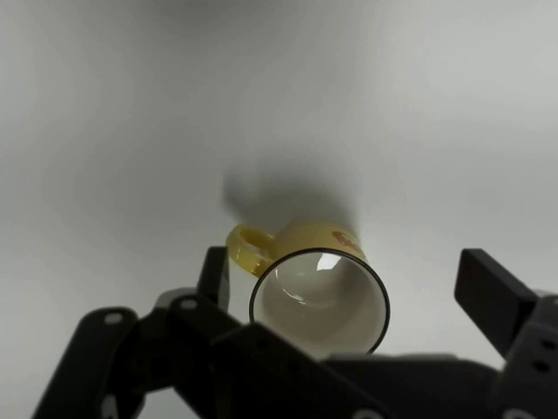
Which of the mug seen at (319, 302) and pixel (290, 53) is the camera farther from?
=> The mug seen at (319, 302).
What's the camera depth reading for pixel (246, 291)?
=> 382 mm.
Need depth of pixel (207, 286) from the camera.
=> 128 mm.
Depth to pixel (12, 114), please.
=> 338 mm.
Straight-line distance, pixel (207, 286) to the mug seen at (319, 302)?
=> 258 mm.
